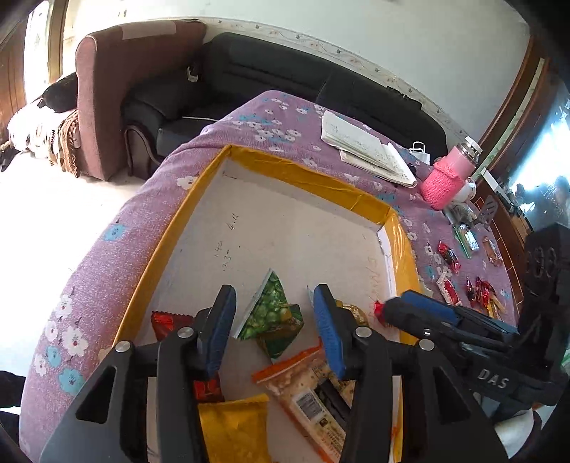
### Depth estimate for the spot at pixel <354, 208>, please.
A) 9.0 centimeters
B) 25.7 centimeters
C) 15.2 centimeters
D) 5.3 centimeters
B) 25.7 centimeters

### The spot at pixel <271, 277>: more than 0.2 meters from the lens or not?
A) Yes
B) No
B) No

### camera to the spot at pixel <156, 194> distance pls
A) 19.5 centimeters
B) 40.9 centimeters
A) 19.5 centimeters

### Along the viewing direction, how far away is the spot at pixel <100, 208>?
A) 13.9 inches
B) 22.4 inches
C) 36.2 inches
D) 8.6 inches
C) 36.2 inches

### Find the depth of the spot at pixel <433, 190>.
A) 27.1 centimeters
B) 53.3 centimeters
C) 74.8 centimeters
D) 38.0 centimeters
D) 38.0 centimeters

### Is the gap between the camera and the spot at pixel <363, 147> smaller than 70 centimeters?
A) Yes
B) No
A) Yes

